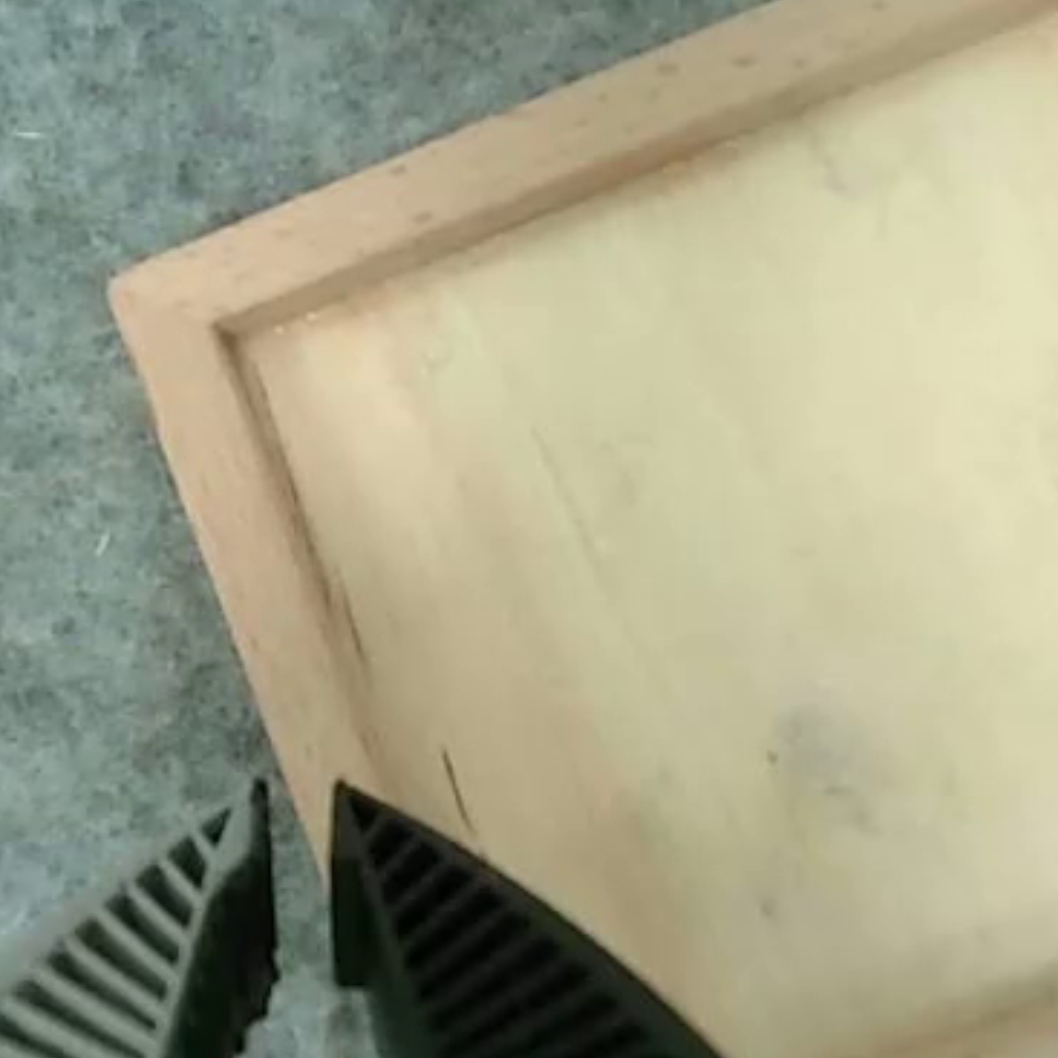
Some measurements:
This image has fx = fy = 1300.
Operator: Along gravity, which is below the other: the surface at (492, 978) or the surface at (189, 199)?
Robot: the surface at (189, 199)
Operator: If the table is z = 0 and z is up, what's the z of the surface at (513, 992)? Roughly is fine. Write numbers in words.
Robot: five centimetres
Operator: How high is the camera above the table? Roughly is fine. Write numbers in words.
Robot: fifteen centimetres
